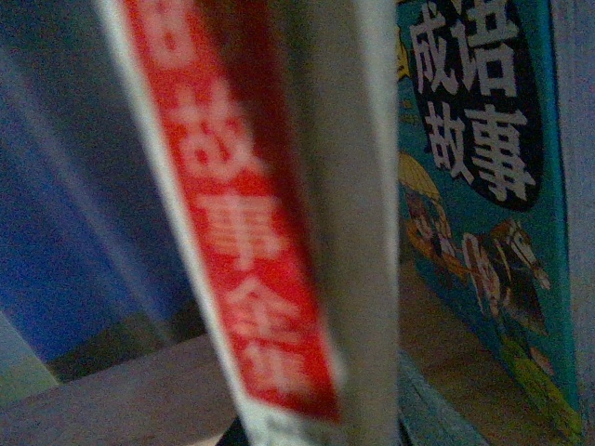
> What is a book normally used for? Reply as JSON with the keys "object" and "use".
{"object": "book", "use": "reading"}
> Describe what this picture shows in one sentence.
A dim, blurry close-up shows books standing upright on a surface, with white Chinese characters on their covers or spines.
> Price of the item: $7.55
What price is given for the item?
$7.55
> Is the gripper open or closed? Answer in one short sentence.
I can't tell, because no gripper is clearly visible in the photo.
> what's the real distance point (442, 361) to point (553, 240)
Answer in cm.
13.1 centimetres
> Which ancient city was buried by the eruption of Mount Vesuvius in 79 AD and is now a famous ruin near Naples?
Pompeii
